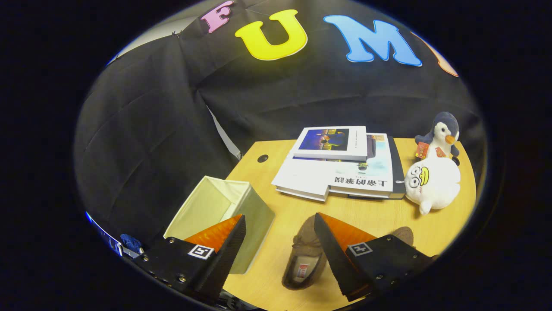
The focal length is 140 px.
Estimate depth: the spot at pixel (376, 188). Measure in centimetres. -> Around 27.1 centimetres
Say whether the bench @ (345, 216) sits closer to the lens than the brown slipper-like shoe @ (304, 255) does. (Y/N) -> N
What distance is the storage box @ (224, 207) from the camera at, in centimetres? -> Around 46.3 centimetres
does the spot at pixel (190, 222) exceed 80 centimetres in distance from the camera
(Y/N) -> N
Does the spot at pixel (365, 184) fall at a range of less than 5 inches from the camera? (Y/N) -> N
